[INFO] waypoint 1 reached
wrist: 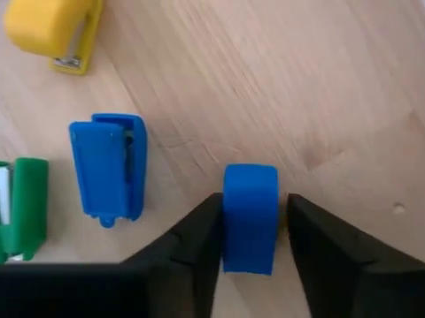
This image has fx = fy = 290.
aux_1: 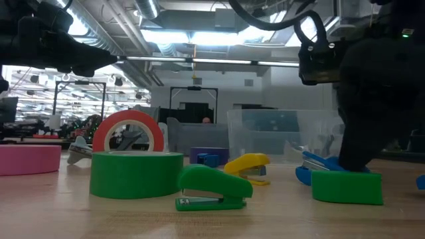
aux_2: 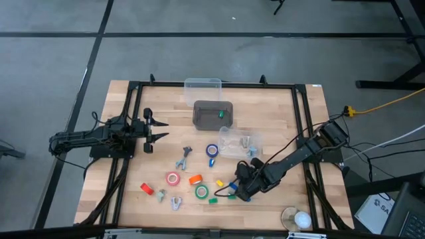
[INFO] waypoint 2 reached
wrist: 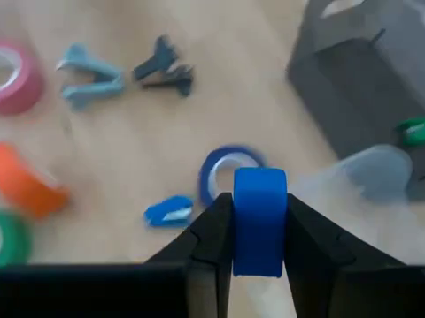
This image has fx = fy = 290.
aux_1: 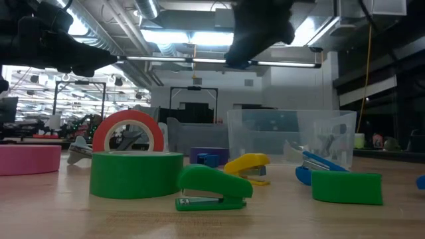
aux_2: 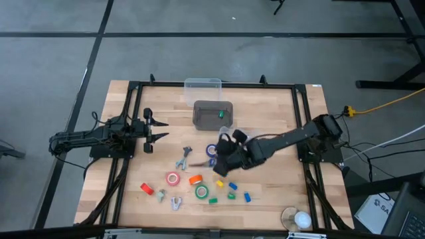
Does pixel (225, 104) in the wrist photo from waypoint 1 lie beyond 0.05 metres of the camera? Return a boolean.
True
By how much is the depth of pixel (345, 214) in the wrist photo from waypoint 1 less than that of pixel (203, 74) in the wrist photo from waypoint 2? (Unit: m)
0.192 metres.
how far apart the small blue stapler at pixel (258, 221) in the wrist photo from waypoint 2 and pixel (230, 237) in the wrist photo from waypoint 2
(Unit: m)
About 0.013 metres.
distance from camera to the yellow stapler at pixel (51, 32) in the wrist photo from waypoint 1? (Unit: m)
About 0.100 metres.
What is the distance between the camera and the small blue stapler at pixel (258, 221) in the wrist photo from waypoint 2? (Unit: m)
About 0.090 metres.
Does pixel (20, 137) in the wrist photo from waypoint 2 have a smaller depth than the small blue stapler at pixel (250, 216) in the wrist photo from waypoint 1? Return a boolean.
False
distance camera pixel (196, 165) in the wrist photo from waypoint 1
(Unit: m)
About 0.114 metres.
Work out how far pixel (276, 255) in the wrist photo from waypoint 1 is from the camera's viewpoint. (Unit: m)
About 0.109 metres.
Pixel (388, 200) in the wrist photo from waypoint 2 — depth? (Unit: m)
About 0.268 metres.
